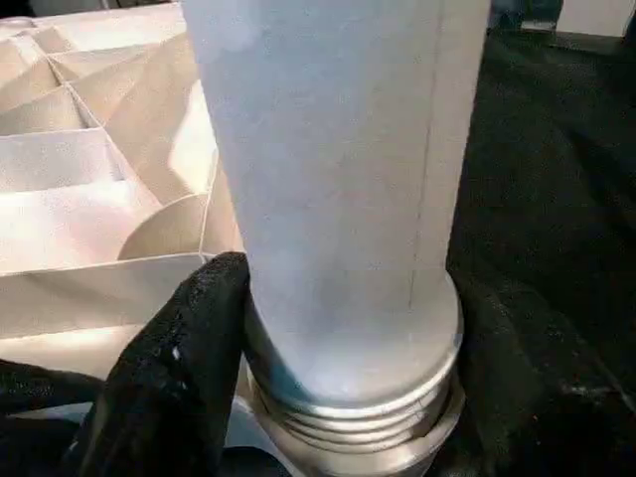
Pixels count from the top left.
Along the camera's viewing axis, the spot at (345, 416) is 2.9 inches out.
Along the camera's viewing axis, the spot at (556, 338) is 2.4 inches out.
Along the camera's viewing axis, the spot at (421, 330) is 2.8 inches out.
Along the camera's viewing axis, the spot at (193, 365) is 2.5 inches out.
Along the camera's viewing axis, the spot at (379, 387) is 2.8 inches out.
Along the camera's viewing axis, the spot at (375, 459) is 3.1 inches out.
